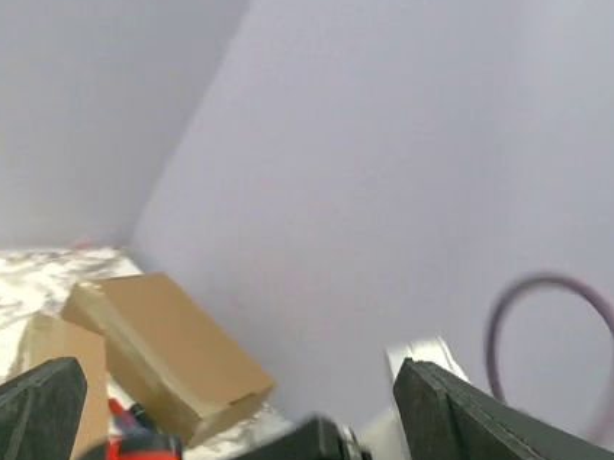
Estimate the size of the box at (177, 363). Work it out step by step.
Real size ~ 27.2 cm
Edges: (95, 280), (235, 421)
Size in pixels = sqrt((235 - 95)**2 + (421 - 280)**2) = 199 px
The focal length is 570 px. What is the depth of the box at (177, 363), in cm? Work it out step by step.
Depth = focal length * real size / size in pixels = 570 * 27.2 / 199 = 77.9 cm
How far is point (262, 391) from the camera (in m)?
0.798
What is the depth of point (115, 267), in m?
0.975
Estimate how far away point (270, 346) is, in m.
0.921
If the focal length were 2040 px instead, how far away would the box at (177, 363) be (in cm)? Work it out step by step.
Depth = focal length * real size / size in pixels = 2040 * 27.2 / 199 = 278.8 cm
